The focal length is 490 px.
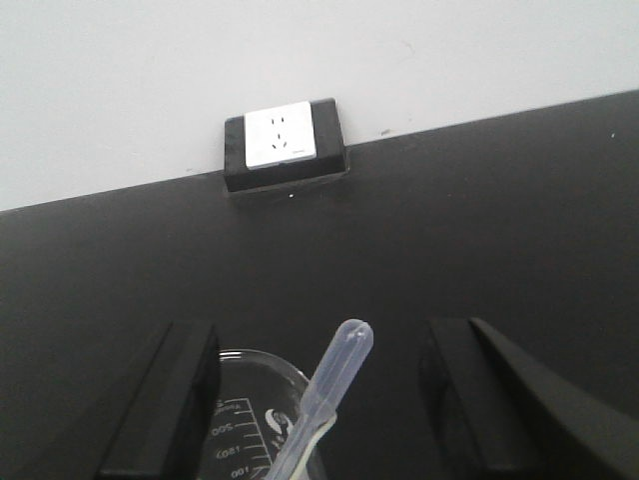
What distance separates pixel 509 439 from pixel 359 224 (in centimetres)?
40.4

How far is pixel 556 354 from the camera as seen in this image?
0.948ft

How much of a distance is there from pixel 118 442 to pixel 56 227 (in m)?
0.629

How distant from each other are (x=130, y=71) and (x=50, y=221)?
222mm

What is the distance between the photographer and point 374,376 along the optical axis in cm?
30.3

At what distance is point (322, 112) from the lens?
621mm

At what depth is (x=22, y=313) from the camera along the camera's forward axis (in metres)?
0.466

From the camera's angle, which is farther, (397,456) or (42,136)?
(42,136)

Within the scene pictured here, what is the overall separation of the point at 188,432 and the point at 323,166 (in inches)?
20.36

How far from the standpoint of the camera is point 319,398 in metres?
0.147

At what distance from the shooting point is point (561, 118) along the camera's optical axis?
0.594m

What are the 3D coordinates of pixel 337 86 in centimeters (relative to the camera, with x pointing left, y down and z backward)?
(-2.4, -18.0, -63.3)

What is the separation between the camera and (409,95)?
0.637 meters

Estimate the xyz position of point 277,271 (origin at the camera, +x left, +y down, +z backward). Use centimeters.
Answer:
(3.8, 4.1, -43.8)

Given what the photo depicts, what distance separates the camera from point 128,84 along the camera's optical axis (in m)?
0.637

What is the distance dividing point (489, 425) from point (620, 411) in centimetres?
21.8

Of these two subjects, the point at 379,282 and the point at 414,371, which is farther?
the point at 379,282

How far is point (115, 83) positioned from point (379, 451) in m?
0.568

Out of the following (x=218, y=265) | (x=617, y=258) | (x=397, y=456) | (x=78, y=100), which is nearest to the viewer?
(x=397, y=456)

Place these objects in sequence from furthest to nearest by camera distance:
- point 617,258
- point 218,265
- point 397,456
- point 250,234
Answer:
1. point 250,234
2. point 218,265
3. point 617,258
4. point 397,456

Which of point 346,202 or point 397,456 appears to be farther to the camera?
point 346,202

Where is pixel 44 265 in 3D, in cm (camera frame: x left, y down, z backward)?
(30.4, 4.3, -54.5)

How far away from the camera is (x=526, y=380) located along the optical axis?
83mm
